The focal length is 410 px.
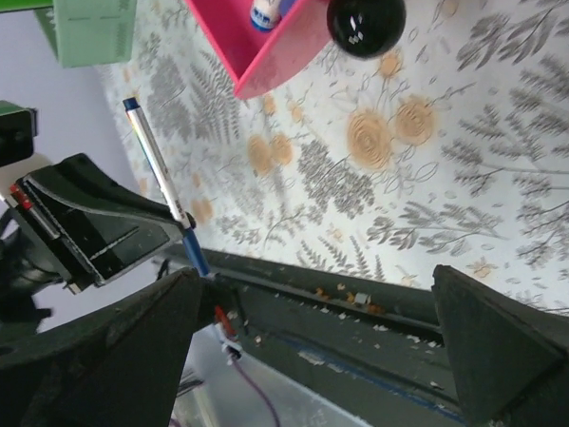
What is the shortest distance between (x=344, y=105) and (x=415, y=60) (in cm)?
6.7

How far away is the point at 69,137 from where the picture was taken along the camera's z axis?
0.814m

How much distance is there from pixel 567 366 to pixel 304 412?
0.505 metres

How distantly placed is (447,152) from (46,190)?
27.9 centimetres

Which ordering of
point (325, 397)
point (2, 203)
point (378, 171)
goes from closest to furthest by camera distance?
point (378, 171) → point (325, 397) → point (2, 203)

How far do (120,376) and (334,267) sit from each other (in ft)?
0.912

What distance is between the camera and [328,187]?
1.081 ft

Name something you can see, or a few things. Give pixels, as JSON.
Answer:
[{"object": "marker", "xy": [161, 177]}]

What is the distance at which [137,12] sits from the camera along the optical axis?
521 mm

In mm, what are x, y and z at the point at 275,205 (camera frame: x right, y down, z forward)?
(-8, -7, 406)

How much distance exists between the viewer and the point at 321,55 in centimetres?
28.6

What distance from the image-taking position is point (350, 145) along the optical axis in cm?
29.2

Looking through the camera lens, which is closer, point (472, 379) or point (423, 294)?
point (472, 379)

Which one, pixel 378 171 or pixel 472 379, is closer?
pixel 472 379

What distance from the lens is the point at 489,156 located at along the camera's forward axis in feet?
0.686

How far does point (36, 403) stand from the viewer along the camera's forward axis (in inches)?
2.60

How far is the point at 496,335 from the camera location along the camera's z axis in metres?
0.091

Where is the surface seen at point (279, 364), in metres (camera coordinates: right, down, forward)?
(-0.005, 0.192, 0.520)
